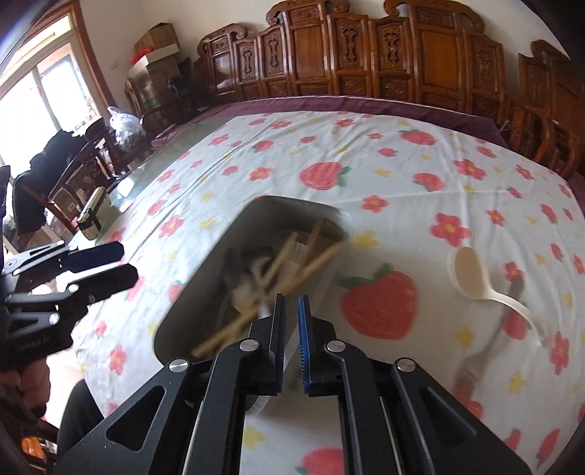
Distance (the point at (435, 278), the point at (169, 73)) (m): 2.11
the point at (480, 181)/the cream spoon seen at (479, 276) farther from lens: point at (480, 181)
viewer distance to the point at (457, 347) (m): 0.15
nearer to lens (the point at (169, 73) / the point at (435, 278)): point at (435, 278)
